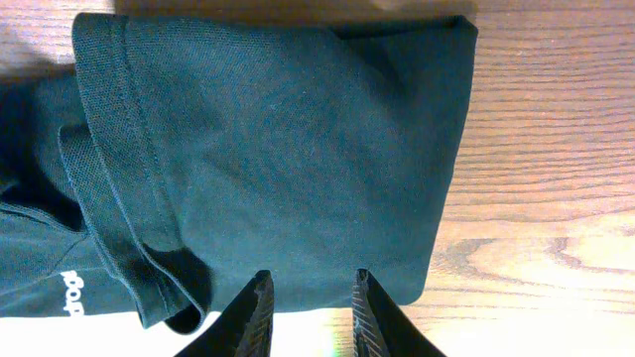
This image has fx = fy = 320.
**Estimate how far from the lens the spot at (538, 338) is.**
30.3 cm

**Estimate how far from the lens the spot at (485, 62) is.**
16.0 cm

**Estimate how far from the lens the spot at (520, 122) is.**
17.9 cm

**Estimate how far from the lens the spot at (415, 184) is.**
17.1 cm

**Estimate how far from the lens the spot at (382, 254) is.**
19.2 cm

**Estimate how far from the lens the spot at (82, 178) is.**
14.4 cm

